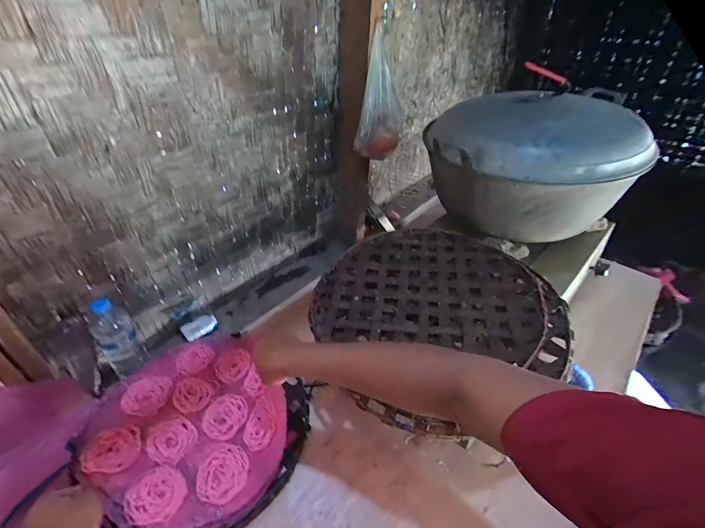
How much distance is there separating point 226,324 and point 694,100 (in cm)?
154.3

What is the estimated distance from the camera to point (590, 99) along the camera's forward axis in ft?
2.45

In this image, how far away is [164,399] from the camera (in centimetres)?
63.1

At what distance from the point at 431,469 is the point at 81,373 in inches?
27.31

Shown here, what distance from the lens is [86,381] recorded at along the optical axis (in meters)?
0.73

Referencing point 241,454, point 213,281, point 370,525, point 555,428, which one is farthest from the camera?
point 213,281

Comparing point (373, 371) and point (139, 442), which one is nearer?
point (373, 371)

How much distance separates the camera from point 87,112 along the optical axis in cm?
57.4

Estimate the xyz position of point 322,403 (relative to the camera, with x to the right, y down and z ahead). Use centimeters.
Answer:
(-5.4, 25.2, 64.8)

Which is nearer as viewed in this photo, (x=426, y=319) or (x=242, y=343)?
(x=426, y=319)

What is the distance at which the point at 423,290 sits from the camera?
650 millimetres

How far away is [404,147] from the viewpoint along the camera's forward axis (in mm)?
1318

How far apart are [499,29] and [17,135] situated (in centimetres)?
173.5

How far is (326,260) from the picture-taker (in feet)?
3.68

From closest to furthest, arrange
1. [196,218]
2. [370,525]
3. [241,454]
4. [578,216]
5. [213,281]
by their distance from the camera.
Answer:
[370,525]
[241,454]
[578,216]
[196,218]
[213,281]

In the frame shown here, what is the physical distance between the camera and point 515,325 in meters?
0.57

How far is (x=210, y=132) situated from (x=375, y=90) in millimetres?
408

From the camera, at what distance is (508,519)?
0.50m

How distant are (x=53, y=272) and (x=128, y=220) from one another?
151 mm

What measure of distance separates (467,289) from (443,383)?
31.0cm

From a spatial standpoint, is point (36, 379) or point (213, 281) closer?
point (36, 379)

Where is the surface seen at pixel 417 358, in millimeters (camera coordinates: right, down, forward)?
(70, 102, 390)

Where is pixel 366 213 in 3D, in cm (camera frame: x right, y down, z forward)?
(4.4, -16.1, 114.5)
